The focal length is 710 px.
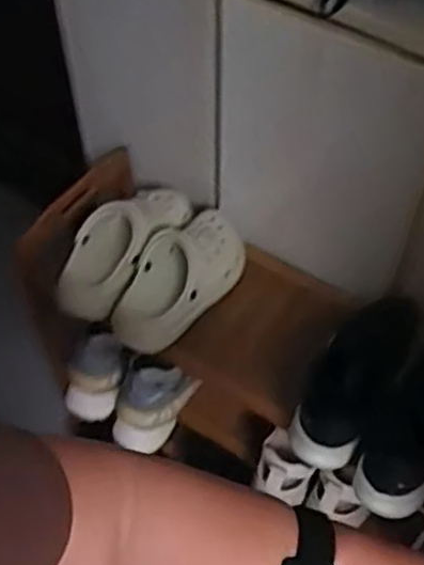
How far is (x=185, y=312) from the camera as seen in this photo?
0.932 metres

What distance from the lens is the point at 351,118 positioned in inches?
35.44

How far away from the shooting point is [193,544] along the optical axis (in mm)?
360

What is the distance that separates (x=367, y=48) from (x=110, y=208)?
1.212ft

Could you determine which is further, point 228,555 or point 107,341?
point 107,341

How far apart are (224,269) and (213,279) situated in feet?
0.070

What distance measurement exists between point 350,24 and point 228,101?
191mm

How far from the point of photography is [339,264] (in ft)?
3.672

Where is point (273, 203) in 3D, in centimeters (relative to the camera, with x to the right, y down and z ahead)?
(9.0, -11.3, 104.0)

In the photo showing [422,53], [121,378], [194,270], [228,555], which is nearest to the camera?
[228,555]

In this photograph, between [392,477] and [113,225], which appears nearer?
[392,477]

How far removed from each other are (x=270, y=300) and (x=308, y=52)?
35.4cm

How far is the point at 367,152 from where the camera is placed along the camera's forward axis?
3.124 ft

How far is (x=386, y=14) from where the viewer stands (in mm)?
744

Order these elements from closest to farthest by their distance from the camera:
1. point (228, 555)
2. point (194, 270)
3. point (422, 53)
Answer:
1. point (228, 555)
2. point (422, 53)
3. point (194, 270)

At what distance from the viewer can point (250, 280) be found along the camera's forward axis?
102.9cm

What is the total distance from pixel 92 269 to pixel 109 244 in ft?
0.135

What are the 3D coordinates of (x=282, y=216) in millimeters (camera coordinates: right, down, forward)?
(104, -96, 1057)

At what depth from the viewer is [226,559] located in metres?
0.360

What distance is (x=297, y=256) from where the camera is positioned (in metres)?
1.111

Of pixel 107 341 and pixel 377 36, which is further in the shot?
pixel 107 341

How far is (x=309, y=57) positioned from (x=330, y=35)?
0.153 ft

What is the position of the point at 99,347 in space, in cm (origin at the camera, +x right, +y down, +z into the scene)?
(-15.9, 9.3, 101.2)
